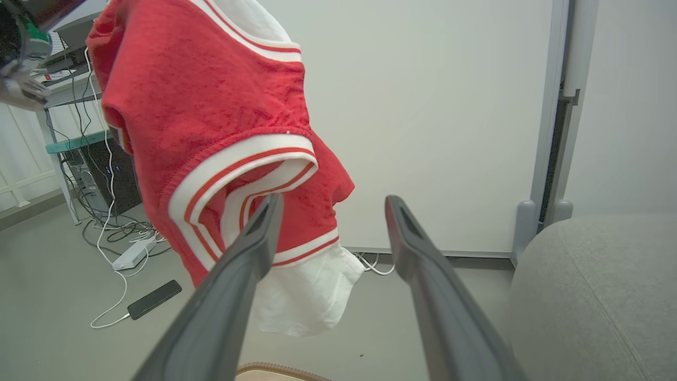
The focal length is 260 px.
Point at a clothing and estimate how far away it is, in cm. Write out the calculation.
Position in the image: (201, 77)
Endpoints: (142, 194), (310, 128)
Size in the image = sqrt((310 - 142)^2 + (194 - 128)^2) = 180 px
True size: about 10.6 cm
Depth = focal length * true size / size in the image = 260 * 10.6 / 180 = 15.3 cm
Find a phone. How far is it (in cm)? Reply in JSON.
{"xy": [156, 298], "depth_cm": 87.8}
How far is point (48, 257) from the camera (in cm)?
127.9
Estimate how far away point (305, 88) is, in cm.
67.5
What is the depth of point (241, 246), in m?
0.081
